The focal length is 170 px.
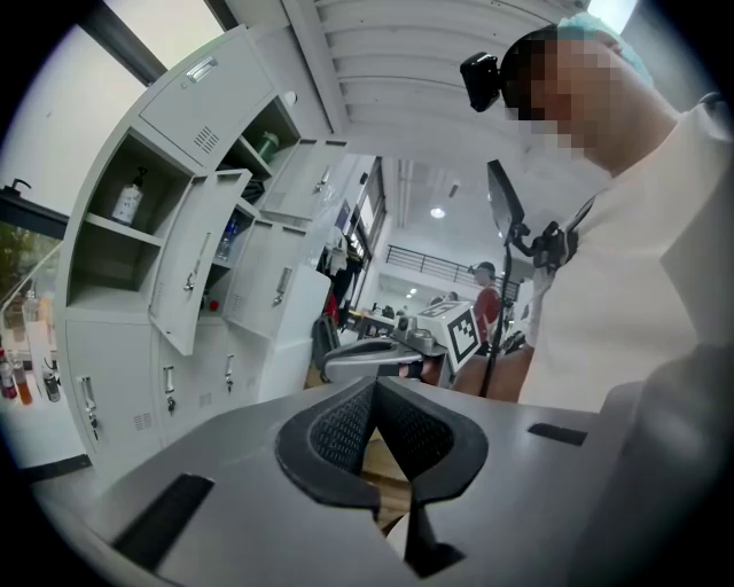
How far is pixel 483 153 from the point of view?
114.7cm

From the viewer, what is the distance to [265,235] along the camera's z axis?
613mm

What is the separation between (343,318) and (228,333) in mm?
1687

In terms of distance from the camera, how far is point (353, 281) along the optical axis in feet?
6.876

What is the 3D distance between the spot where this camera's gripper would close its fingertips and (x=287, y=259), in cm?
59.9

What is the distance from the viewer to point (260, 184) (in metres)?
0.607

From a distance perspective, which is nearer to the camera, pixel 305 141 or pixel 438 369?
pixel 438 369

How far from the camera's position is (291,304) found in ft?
3.213

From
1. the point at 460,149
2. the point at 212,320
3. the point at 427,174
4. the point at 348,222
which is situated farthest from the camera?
the point at 427,174

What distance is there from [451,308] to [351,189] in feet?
8.358

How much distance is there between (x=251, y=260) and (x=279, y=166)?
429mm

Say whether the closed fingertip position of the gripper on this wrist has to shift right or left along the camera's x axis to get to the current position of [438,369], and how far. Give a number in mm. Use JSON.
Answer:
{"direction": "right", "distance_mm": 71}

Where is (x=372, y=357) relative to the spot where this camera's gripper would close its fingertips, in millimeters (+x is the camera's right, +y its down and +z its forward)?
(-6, 13, 66)

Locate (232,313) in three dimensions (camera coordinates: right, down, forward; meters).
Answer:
(-0.546, 0.080, 0.582)

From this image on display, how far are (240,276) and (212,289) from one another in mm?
170

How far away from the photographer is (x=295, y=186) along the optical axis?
24.12 inches

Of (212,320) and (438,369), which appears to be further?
(212,320)

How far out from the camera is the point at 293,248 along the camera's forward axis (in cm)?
59.5

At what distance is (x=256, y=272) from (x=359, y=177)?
2426mm

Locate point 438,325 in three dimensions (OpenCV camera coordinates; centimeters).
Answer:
(7.9, 3.6, 19.0)

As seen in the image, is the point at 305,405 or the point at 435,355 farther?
the point at 435,355

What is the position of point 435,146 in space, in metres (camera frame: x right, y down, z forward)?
(0.598, -1.358, 1.261)

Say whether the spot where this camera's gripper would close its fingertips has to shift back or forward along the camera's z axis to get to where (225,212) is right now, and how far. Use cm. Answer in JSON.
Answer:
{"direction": "forward", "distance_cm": 17.6}

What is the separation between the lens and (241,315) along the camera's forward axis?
1.888 ft

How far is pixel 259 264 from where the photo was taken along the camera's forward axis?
0.597 m

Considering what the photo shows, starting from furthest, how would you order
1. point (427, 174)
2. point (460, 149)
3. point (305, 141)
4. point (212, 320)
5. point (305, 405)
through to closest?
point (427, 174) > point (460, 149) > point (305, 141) > point (212, 320) > point (305, 405)

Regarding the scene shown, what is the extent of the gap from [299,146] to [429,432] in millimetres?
1023
